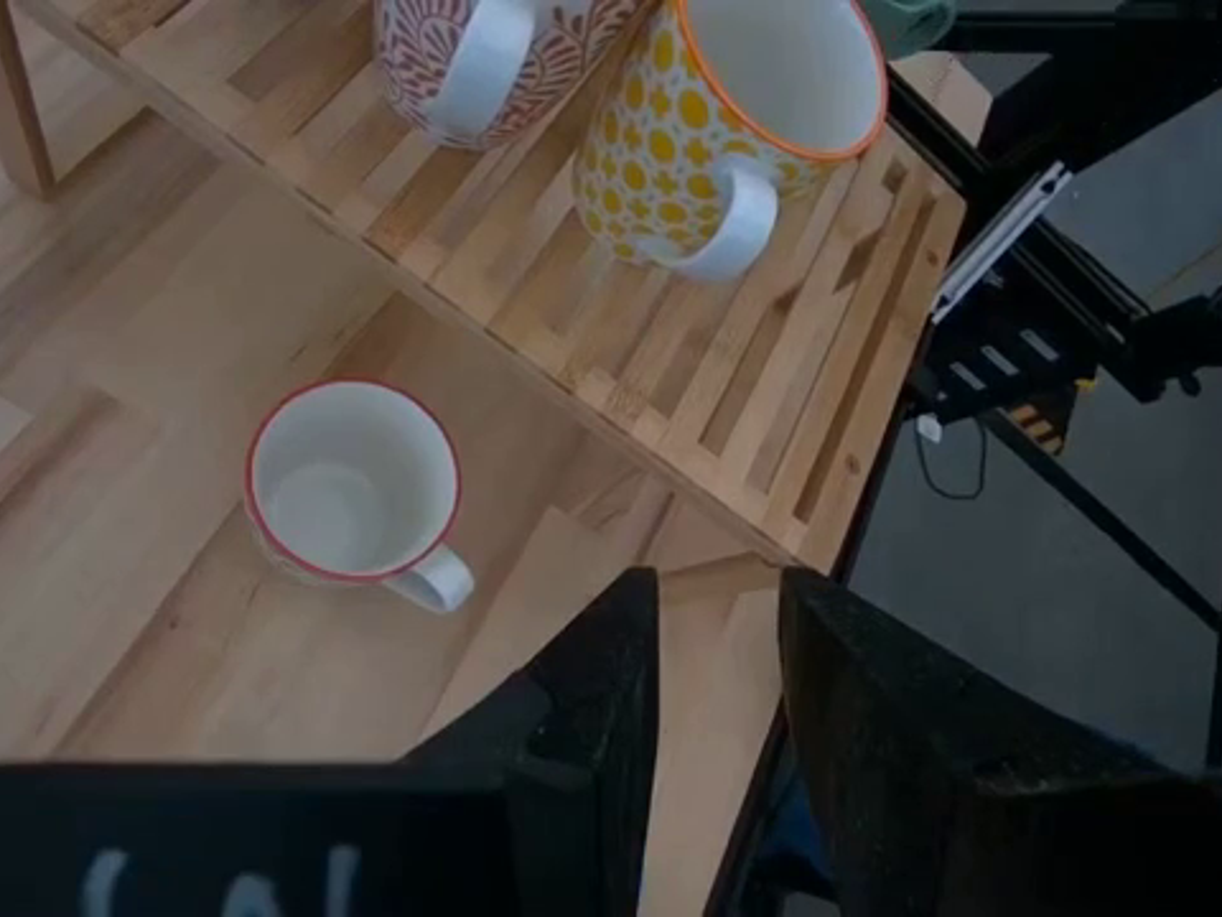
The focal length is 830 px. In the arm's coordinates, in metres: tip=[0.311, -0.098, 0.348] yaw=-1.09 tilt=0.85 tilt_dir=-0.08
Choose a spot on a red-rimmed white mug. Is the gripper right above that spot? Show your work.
Red-rimmed white mug: at (352, 485)
Where the gripper would land: (298, 715)
Error right in the picture ≈ 0.009 m
Error up in the picture ≈ 0.112 m
Picture right, in the arm's axes = (cos(yaw), sin(yaw)) = (cos(-1.09), sin(-1.09)) = (0.462, -0.887)
Picture up, in the arm's axes = (-sin(yaw), cos(yaw)) = (0.887, 0.462)
Move = error right * picture right + error up * picture up = 0.009 * (0.462, -0.887) + 0.112 * (0.887, 0.462) = (0.104, 0.044) m
Goal = tip + move = (0.311, -0.098) + (0.104, 0.044) = (0.415, -0.054) m
Length of the move = sqrt(0.104^2 + 0.044^2) = 0.113 m
Lined up (within 0.02 m)? 0.113 >= 0.02, so no
